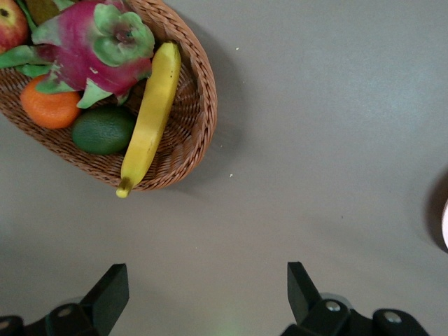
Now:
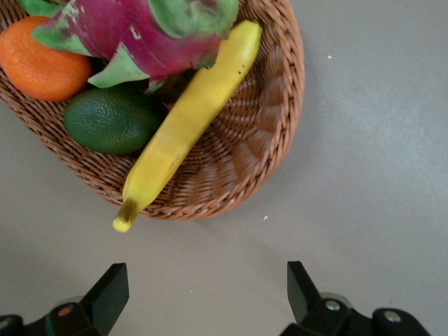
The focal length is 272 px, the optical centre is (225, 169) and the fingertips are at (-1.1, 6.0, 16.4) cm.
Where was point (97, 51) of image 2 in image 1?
[77, 86]
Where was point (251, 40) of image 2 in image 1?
[170, 54]
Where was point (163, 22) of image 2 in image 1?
[105, 60]
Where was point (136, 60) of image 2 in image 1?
[100, 85]
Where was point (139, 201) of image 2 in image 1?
[131, 177]
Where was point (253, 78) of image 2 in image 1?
[190, 77]
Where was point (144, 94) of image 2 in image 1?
[118, 107]
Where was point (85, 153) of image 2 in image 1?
[92, 158]
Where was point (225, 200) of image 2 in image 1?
[188, 164]
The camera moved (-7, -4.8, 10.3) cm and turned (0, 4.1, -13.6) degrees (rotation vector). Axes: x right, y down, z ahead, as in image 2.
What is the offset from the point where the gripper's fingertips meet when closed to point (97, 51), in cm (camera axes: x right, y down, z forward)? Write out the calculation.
In image 1: (77, 86)
Lens distortion: small, but the parallax is too slight for a reliable depth
Estimated depth ≈ 18.4 cm
Right of the camera ≈ -8.8 cm
Down from the camera ≈ -8.1 cm
Offset = (right, down, depth) - fingertips = (-8.8, -8.1, 18.4) - (-1.1, 6.0, 16.4) = (-7.7, -14.1, 2.0) cm
Would the fingertips close on that exact spot? no
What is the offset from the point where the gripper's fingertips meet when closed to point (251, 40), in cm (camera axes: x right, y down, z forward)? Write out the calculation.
In image 1: (170, 54)
Lens distortion: small
Corrected for the turn = (170, 54) rotated by (0, -4.1, 13.6) degrees = (179, 40)
Disparity in x = 179 - 251 = -72 px
Pixels from centre = 179 - 225 = -46 px
Depth = (focal length · move right - pixels from centre · move ahead) / disparity = (272 · (-7) - (-46) · 10.3) / (-72) = (-1904 - (-473.8)) / (-72) = -1430.2 / (-72) = 19.9 cm
Right of the camera = (x - centre x) · depth / focal length = (251 - 225) · 19.9 / 272 = 1.9 cm
Down from the camera = (y - centre y) · depth / focal length = (40 - 169) · 19.9 / 272 = -9.4 cm
Offset = (right, down, depth) - fingertips = (1.9, -9.4, 19.9) - (-1.1, 6.0, 16.4) = (3.0, -15.4, 3.5) cm
Would the fingertips close on that exact spot? no
